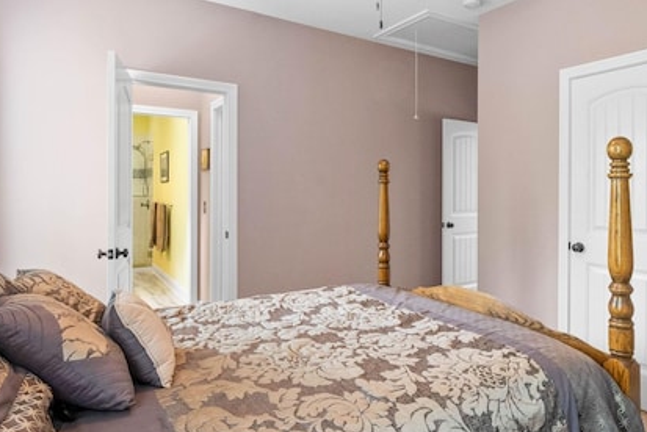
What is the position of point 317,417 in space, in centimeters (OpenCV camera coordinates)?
(-1, 47, 119)

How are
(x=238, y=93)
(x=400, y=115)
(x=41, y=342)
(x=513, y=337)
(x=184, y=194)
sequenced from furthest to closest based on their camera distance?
(x=184, y=194) → (x=400, y=115) → (x=238, y=93) → (x=513, y=337) → (x=41, y=342)

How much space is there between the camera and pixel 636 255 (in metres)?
2.67

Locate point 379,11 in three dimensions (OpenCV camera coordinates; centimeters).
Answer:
(45, -160, 366)

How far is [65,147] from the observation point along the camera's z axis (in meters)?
3.18

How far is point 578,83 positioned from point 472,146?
2.09 meters

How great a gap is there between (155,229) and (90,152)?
4018mm

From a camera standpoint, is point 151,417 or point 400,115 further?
point 400,115

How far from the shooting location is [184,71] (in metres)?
3.54

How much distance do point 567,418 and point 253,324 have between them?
3.79 feet

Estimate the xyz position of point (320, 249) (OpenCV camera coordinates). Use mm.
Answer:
(-8, 277, 4184)

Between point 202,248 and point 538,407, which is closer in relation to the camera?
point 538,407

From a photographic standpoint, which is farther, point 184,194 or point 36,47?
point 184,194

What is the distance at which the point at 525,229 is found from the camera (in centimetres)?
332

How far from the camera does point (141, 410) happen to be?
1270 mm

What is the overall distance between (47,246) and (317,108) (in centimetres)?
216

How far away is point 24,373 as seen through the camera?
3.97 feet

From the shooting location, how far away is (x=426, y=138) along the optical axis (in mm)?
4719

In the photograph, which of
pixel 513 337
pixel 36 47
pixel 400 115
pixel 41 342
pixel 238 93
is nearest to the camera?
pixel 41 342

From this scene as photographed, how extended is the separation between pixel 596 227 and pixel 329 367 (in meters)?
2.21

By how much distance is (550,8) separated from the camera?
304 cm

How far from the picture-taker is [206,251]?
4.99 metres

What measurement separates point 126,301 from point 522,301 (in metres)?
2.74
